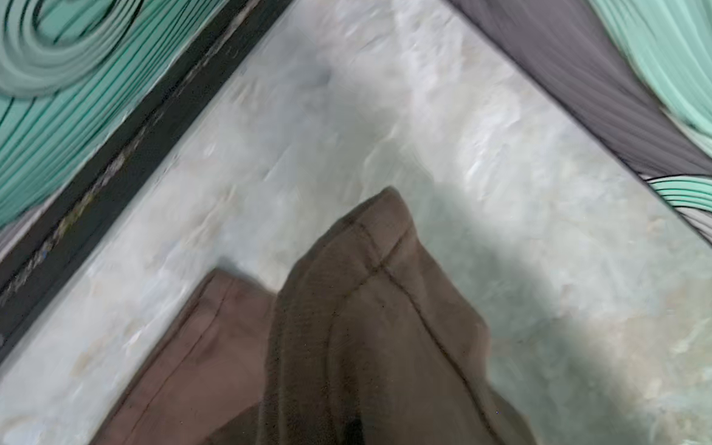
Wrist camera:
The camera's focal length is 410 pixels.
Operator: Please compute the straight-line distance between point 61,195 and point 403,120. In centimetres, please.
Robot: 26.2
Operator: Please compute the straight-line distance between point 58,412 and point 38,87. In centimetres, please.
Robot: 16.6
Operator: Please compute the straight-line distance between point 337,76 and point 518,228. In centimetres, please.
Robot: 20.4
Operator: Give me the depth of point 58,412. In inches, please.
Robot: 9.4
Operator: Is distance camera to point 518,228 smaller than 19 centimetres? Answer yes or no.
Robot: no
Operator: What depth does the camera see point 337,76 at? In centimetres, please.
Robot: 33.0
